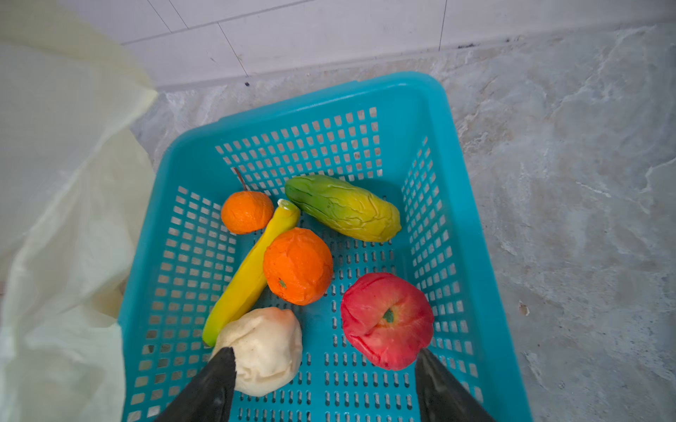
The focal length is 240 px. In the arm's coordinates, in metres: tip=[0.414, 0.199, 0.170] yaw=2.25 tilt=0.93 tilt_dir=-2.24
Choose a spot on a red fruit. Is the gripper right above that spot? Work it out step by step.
Red fruit: pixel (386, 311)
Going straight down, the gripper lands at: (359, 350)
Offset right in the picture ~ 0.022 m
Offset up in the picture ~ 0.024 m
Picture right, in the arm's axes = (cos(yaw), sin(yaw)) = (cos(2.25), sin(2.25)) = (-0.628, 0.778)
Picture up, in the arm's axes = (-sin(yaw), cos(yaw)) = (-0.778, -0.628)
Move = offset right * picture right + offset up * picture up = 0.022 * (-0.628, 0.778) + 0.024 * (-0.778, -0.628) = (-0.032, 0.002) m
Goal = tip + move = (0.414, 0.199) + (-0.032, 0.002) = (0.382, 0.201) m
Length of the move = sqrt((-0.032)**2 + 0.002**2) = 0.032 m
Lined up (within 0.02 m)? 0.032 >= 0.02, so no
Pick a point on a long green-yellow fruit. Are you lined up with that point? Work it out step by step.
Long green-yellow fruit: pixel (247, 285)
Going straight down, the gripper lands at: (359, 350)
Offset right in the picture ~ -0.119 m
Offset up in the picture ~ 0.058 m
Picture right, in the arm's axes = (cos(yaw), sin(yaw)) = (cos(2.25), sin(2.25)) = (-0.628, 0.778)
Picture up, in the arm's axes = (-sin(yaw), cos(yaw)) = (-0.778, -0.628)
Move = offset right * picture right + offset up * picture up = -0.119 * (-0.628, 0.778) + 0.058 * (-0.778, -0.628) = (0.030, -0.129) m
Goal = tip + move = (0.414, 0.199) + (0.030, -0.129) = (0.444, 0.070) m
Length of the move = sqrt(0.030**2 + (-0.129)**2) = 0.132 m
Lined up (within 0.02 m)? 0.132 >= 0.02, so no
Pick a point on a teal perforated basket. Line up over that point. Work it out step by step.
Teal perforated basket: pixel (371, 132)
Going straight down, the gripper lands at: (359, 350)
Offset right in the picture ~ 0.026 m
Offset up in the picture ~ 0.173 m
Picture right, in the arm's axes = (cos(yaw), sin(yaw)) = (cos(2.25), sin(2.25)) = (-0.628, 0.778)
Picture up, in the arm's axes = (-sin(yaw), cos(yaw)) = (-0.778, -0.628)
Move = offset right * picture right + offset up * picture up = 0.026 * (-0.628, 0.778) + 0.173 * (-0.778, -0.628) = (-0.151, -0.088) m
Goal = tip + move = (0.414, 0.199) + (-0.151, -0.088) = (0.263, 0.111) m
Length of the move = sqrt((-0.151)**2 + (-0.088)**2) = 0.175 m
Lined up before moving (within 0.02 m)? 0.175 >= 0.02, so no
